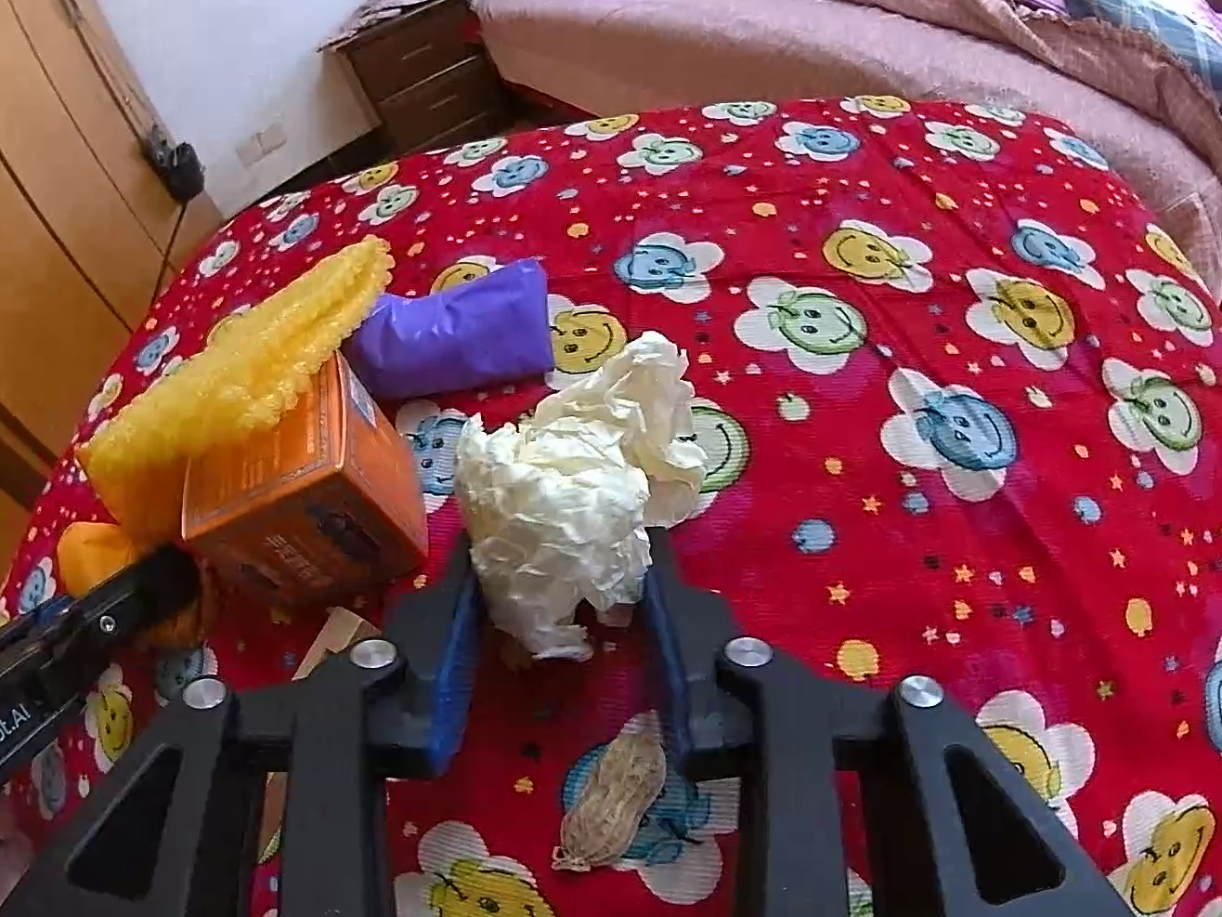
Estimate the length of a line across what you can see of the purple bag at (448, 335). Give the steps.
Physical span: about 3.2 cm
Opposite edges: (440, 290), (459, 391)
Span in pixels = sqrt((459 - 440)^2 + (391 - 290)^2) = 103 px
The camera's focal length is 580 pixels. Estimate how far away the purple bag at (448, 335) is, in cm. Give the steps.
Depth = focal length * physical span / span in pixels = 580 * 3.2 / 103 = 18.0 cm
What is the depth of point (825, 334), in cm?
15.2
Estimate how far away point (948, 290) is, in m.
0.15
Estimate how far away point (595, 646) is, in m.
0.12
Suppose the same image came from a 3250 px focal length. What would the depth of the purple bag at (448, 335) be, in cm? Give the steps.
Depth = focal length * physical span / span in pixels = 3250 * 3.2 / 103 = 101.0 cm
